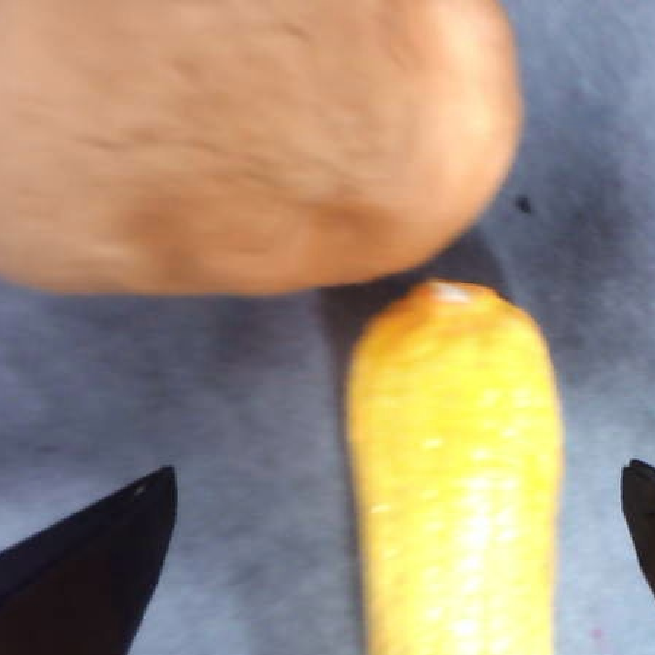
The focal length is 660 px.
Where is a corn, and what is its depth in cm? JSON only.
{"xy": [457, 498], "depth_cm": 12.1}
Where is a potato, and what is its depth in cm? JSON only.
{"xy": [218, 139], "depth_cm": 9.2}
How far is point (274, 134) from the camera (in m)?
0.093
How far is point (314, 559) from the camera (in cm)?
16.3
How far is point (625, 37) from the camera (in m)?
0.151
